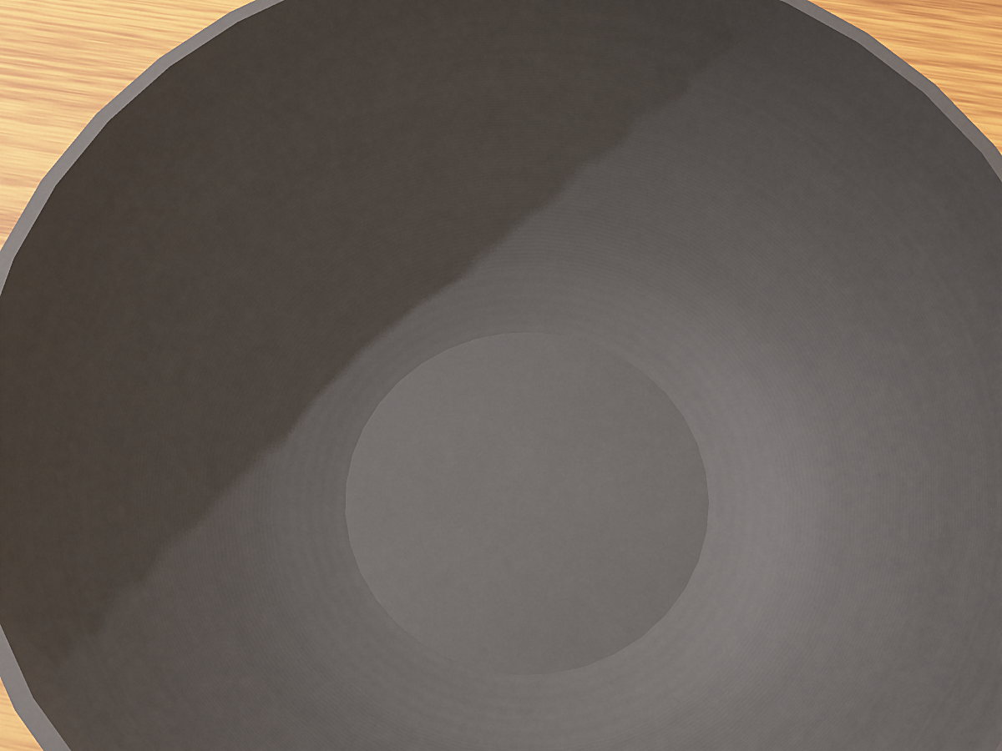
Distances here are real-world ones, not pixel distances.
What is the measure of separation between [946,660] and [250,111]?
0.546 ft

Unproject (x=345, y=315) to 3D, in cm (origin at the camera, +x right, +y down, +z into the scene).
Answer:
(-3.4, -1.3, 27.5)

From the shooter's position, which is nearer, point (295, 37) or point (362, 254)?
point (295, 37)

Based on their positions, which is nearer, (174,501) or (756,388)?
(174,501)

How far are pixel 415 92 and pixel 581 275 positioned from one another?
2.13 inches

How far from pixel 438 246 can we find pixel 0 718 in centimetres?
13.2

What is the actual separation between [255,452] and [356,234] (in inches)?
2.06

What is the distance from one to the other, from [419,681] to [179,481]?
61 mm

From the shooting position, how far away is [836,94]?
24.6 centimetres

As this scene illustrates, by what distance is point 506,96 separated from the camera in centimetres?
27.0

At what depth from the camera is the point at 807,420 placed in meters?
0.26

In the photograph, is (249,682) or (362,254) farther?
(362,254)

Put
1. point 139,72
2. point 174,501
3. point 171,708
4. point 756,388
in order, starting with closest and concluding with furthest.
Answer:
point 171,708, point 174,501, point 756,388, point 139,72

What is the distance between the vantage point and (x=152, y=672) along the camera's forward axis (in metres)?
0.22

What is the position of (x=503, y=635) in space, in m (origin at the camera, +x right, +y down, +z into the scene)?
(0.000, 0.051, 0.249)

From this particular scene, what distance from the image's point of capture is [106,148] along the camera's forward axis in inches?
9.13

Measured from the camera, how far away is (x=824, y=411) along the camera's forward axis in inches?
10.14

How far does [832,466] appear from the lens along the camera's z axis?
0.25 metres

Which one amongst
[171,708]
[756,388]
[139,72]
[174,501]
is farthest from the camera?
[139,72]

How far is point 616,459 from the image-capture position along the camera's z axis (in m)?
0.27

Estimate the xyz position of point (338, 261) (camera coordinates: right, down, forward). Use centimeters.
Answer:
(-3.5, -2.5, 27.4)

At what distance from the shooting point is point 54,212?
0.739 feet

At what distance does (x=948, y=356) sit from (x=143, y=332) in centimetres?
15.6
